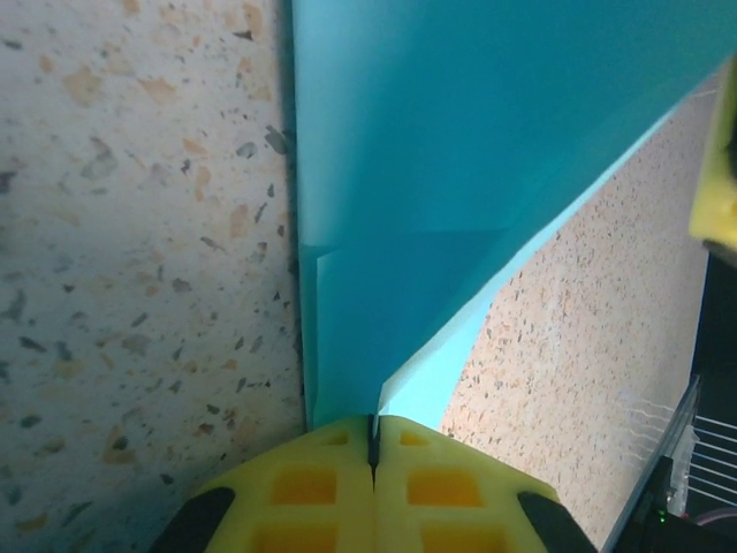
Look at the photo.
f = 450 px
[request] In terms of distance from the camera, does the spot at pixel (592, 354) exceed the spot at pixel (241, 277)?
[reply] yes
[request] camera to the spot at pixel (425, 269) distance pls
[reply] Roughly 10.2cm.
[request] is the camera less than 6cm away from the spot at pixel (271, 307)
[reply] no
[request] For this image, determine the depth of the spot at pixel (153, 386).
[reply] 6.5cm.
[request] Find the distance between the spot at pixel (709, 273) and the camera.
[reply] 55.5cm from the camera.
